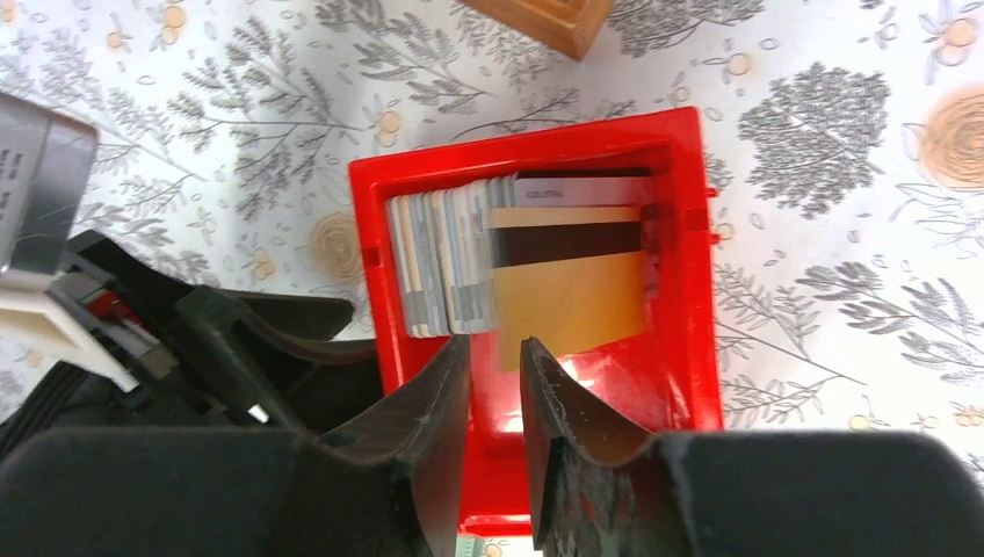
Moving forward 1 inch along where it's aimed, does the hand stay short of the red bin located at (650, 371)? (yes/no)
Yes
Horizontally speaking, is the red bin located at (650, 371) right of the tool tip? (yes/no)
Yes
